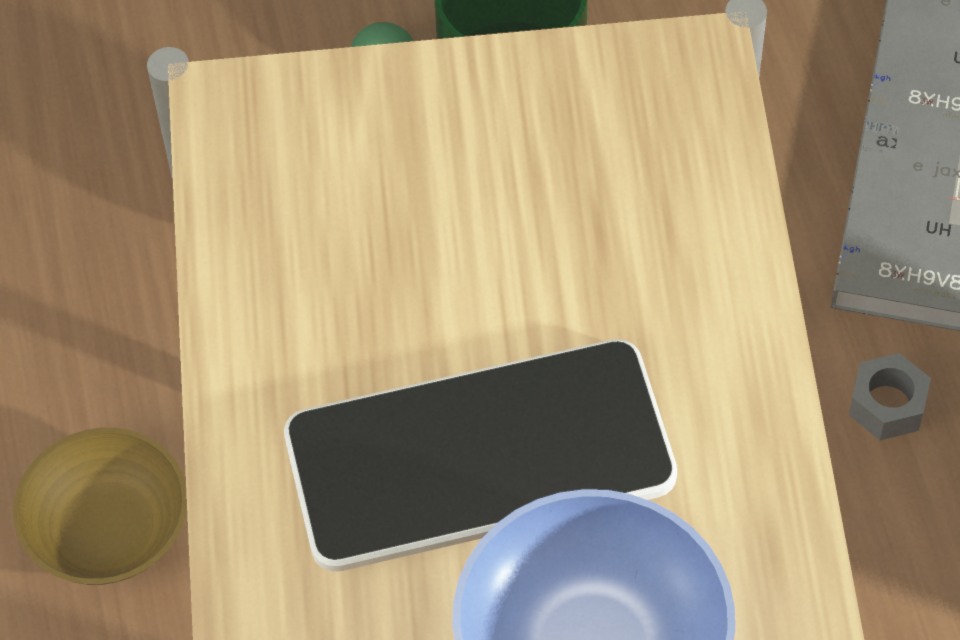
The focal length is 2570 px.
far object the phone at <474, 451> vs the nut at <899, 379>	nut
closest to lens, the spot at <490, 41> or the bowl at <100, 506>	spot at <490, 41>
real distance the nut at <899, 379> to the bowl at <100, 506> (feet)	1.4
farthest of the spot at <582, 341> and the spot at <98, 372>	spot at <98, 372>
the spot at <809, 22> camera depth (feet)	5.0
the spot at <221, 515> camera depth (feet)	3.4
